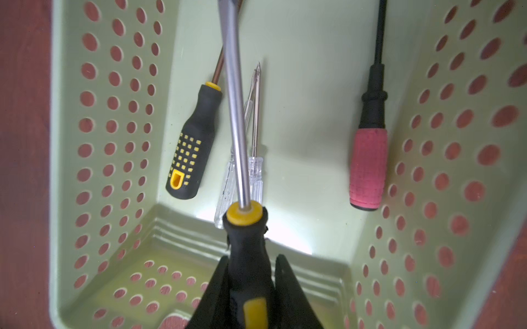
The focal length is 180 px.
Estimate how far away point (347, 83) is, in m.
0.141
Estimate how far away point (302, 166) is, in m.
0.156
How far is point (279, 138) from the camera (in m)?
0.156
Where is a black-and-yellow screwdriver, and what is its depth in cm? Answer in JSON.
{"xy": [198, 130], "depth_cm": 14.9}
